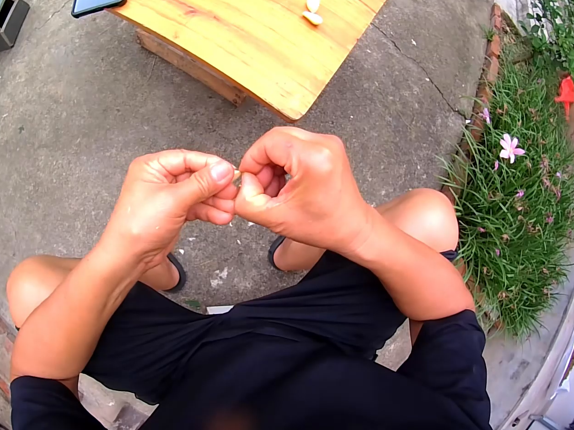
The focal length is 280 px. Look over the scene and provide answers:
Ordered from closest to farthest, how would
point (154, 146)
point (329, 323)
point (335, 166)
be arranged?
point (335, 166) < point (329, 323) < point (154, 146)

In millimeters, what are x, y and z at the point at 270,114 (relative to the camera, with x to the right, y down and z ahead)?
(-42, -291, 779)

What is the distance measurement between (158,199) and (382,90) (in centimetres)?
90.4

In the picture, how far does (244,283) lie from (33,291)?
603 mm

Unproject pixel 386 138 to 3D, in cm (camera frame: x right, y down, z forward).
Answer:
(34.2, -24.7, 87.9)

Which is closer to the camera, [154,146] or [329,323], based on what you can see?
[329,323]

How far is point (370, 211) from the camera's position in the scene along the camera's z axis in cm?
25.9

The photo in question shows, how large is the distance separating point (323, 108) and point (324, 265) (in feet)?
1.701

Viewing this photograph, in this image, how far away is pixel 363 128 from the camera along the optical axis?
0.858 meters

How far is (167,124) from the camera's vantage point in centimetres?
71.8

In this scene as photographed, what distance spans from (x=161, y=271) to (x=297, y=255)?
33.6 cm

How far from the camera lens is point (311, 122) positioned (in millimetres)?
823

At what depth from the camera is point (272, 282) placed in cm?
81.6

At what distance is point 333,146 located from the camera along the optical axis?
0.213 meters

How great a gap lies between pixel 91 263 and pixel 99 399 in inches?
35.89

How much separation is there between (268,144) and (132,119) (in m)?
0.675

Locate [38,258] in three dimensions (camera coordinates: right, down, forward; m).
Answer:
(-0.327, 0.066, 0.265)

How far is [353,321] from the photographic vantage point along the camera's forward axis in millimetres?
447

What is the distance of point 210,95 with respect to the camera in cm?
73.9

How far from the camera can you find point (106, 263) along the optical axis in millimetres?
202

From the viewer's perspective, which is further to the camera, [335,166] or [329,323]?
[329,323]

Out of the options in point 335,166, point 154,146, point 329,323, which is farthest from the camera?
point 154,146
